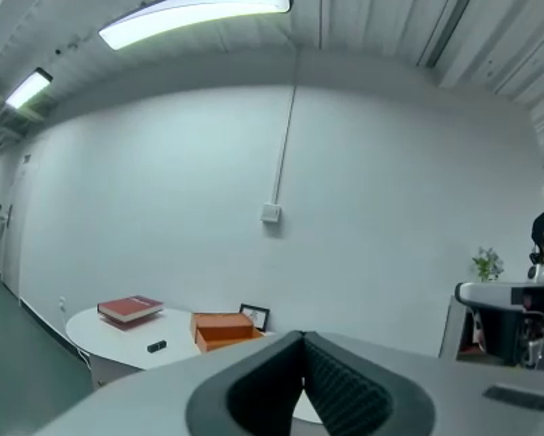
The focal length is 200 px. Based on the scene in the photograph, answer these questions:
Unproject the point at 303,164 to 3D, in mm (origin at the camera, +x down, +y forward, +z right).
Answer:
(-291, 1082, 168)

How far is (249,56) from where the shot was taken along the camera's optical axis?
52.78 inches

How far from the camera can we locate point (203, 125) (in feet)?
4.161

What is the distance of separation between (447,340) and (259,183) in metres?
1.318

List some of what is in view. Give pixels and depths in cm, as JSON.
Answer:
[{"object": "orange box", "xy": [221, 329], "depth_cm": 75.4}]

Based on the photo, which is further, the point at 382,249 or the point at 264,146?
the point at 264,146

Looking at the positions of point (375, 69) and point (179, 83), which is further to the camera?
point (179, 83)

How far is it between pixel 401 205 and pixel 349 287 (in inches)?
20.03

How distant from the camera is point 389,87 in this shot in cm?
108.7

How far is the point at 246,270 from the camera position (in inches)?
40.58

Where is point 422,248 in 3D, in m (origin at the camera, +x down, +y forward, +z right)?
(0.148, 0.876, 0.771)

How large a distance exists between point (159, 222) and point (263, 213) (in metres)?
0.672

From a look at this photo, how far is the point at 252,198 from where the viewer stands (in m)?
1.100

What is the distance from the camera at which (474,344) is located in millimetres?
631

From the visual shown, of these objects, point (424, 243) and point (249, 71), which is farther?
point (249, 71)

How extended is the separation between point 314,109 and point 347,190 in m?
0.545

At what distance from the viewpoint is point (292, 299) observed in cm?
95.7

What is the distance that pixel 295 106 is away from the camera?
45.96 inches
